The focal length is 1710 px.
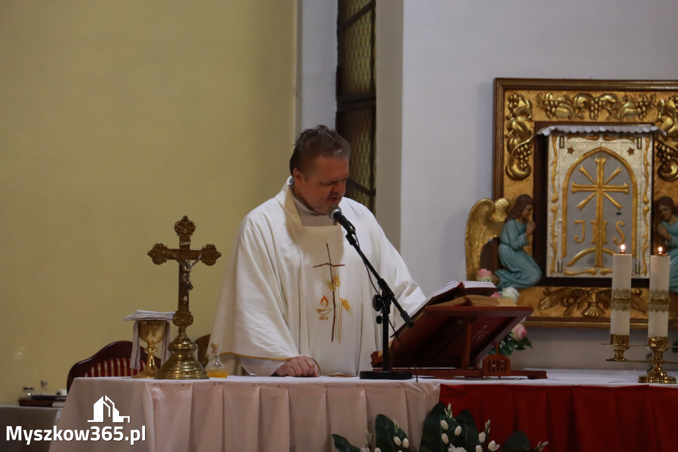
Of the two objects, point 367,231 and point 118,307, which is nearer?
point 367,231

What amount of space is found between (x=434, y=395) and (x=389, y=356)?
1.66ft

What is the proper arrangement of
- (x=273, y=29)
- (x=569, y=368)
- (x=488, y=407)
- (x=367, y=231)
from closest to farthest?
(x=488, y=407)
(x=367, y=231)
(x=569, y=368)
(x=273, y=29)

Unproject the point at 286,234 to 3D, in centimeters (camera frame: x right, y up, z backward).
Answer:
(-27, -5, -876)

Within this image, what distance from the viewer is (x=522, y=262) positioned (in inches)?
472

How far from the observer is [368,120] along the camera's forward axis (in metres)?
14.9

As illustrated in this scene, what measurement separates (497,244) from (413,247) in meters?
0.65

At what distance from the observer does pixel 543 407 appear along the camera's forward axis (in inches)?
239

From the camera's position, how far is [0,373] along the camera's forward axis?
12.0 m

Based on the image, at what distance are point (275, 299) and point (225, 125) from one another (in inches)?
233

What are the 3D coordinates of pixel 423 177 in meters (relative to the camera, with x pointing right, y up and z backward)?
(0.61, 0.35, -12.41)

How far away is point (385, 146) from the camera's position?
515 inches

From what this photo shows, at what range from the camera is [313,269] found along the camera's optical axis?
8664 mm

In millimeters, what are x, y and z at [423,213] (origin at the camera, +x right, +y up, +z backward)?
(613, 89, -12391)

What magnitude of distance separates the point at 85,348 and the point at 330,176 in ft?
15.0

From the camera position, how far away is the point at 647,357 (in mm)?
11797

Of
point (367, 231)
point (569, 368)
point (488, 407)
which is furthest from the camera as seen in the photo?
point (569, 368)

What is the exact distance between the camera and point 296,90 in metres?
15.2

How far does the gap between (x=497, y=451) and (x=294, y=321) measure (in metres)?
2.52

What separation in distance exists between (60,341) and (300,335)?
4335 millimetres

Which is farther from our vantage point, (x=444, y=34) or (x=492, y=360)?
(x=444, y=34)

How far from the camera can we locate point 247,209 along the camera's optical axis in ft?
46.3

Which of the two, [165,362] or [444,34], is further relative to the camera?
[444,34]
